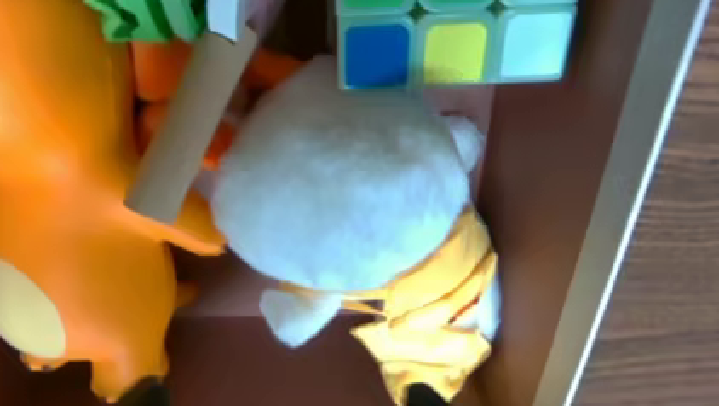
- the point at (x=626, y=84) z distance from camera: 5.3 inches
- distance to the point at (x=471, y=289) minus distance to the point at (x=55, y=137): 1.6 inches
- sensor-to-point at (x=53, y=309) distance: 6.0 inches
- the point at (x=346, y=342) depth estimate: 9.6 inches
